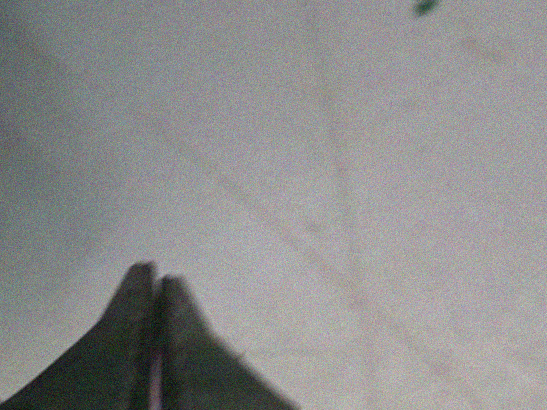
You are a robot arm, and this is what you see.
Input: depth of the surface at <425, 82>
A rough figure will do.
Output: around 185 millimeters
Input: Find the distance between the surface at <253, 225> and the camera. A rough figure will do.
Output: around 188 millimeters
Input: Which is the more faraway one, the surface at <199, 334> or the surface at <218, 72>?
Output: the surface at <218, 72>
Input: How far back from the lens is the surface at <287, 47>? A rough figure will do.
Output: around 182 millimeters
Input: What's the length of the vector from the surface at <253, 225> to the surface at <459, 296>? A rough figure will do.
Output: around 58 millimeters
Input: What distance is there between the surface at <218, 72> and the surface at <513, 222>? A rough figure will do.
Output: around 86 millimeters
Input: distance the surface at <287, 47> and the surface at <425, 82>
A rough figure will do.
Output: around 36 millimeters
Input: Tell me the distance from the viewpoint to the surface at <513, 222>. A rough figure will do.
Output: around 193 millimeters
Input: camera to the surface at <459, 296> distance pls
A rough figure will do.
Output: around 195 millimeters
